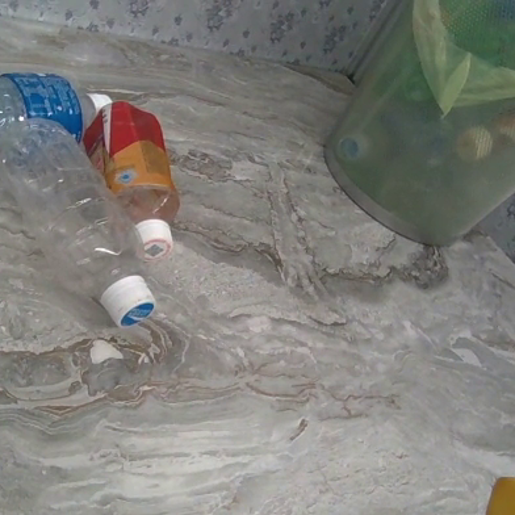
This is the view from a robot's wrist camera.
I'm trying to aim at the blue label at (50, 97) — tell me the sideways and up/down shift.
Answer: Before approaching the blue label at (50, 97), the arm must first move 13.1 cm left and 5.4 cm up.
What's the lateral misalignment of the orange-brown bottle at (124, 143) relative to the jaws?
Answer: Laterally, the orange-brown bottle at (124, 143) lies away from the gripper tips by 7.8 cm left.
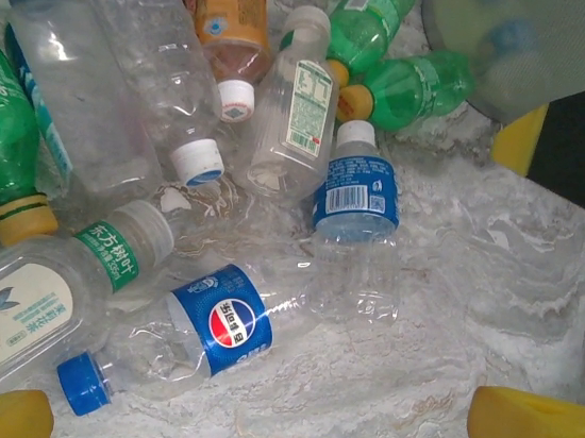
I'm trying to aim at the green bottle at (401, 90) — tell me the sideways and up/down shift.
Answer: Before approaching the green bottle at (401, 90), the arm must first move 12.2 cm right and 4.6 cm up.
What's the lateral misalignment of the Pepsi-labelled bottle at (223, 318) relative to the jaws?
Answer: Laterally, the Pepsi-labelled bottle at (223, 318) lies away from the gripper tips by 1.8 cm left.
